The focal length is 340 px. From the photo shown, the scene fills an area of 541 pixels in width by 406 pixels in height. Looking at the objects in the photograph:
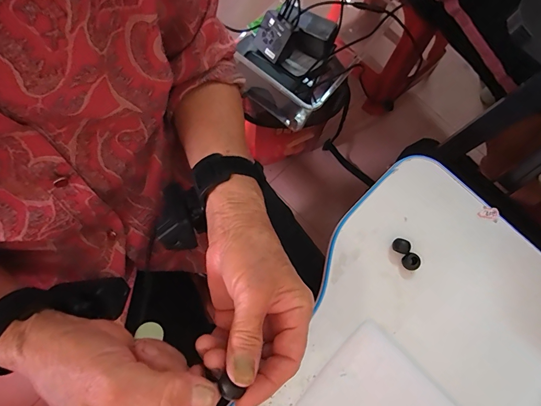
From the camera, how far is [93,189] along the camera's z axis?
298 millimetres

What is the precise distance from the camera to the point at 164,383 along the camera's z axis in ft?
0.658

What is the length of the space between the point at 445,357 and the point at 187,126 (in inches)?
13.30

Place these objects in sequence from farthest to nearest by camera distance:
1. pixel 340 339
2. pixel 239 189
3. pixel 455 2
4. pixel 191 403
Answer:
pixel 455 2 → pixel 340 339 → pixel 239 189 → pixel 191 403

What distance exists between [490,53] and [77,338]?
0.832 meters

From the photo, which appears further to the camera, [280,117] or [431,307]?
[280,117]

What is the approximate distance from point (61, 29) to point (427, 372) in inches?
15.49

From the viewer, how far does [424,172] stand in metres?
0.380

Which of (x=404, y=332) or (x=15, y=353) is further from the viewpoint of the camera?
(x=404, y=332)

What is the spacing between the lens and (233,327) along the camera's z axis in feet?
0.743

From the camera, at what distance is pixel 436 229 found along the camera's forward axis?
14.35 inches

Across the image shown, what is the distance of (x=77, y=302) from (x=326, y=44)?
69.6 cm

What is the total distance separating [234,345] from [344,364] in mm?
146

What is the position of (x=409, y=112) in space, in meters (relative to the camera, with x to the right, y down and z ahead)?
(0.486, -0.314, 1.172)

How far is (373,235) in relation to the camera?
356 mm

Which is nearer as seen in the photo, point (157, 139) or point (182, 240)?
point (182, 240)

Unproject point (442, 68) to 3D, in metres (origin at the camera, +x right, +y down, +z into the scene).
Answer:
(0.650, -0.508, 1.268)

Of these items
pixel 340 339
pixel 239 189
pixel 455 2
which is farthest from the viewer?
pixel 455 2

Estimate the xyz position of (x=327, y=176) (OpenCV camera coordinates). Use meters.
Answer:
(0.183, -0.086, 1.077)

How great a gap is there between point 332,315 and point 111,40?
0.971ft

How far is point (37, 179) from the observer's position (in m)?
0.275

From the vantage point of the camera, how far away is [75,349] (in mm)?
202

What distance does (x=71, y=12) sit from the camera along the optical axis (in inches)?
7.39
